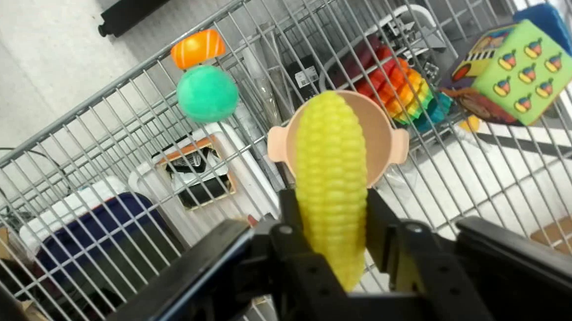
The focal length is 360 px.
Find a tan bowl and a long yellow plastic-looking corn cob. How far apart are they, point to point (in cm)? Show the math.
Tan bowl: at (280, 138), depth ≈ 39.5 cm
Long yellow plastic-looking corn cob: at (331, 190), depth ≈ 14.8 cm
Difference across the image ≈ 5.0 cm
Depth difference = 39.5 − 14.8 = 24.7 cm
Straight-line distance = √(difference across the image² + depth difference²) = √(5.0² + 24.7²) = 25.2 cm
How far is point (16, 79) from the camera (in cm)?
110.7
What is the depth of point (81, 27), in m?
1.078
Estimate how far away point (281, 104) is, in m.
0.984
